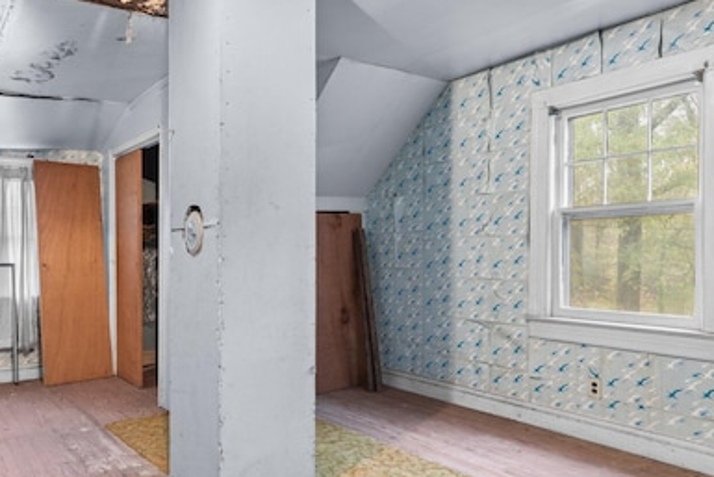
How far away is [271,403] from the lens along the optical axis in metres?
2.42

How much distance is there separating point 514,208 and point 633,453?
160 cm

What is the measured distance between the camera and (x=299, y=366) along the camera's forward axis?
2.52 m

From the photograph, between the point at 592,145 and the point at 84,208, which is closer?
the point at 592,145

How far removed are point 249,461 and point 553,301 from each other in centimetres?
229

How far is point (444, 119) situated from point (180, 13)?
236 centimetres

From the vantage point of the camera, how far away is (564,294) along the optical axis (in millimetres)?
3778

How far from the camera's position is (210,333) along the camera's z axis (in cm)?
232

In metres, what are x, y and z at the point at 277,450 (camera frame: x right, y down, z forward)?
(-0.36, 0.95, 2.44)

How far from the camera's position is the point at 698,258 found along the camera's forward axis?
320cm

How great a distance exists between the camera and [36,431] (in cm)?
325

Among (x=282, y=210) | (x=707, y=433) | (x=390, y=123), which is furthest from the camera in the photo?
(x=390, y=123)

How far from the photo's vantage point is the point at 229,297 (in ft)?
7.55

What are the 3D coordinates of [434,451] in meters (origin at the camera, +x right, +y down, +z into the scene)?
(0.42, 1.21, 3.22)

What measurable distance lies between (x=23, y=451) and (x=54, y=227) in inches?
91.0

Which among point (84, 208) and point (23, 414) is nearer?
point (23, 414)

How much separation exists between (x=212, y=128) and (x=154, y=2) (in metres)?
0.98

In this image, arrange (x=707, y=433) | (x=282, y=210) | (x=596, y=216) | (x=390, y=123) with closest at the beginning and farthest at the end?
(x=282, y=210) → (x=707, y=433) → (x=596, y=216) → (x=390, y=123)

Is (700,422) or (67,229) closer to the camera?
(700,422)

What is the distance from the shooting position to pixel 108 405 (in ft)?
12.7

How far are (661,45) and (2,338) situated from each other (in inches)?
204

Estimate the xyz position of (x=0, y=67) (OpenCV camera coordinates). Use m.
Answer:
(-2.42, -1.16, 3.50)

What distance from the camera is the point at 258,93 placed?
242cm
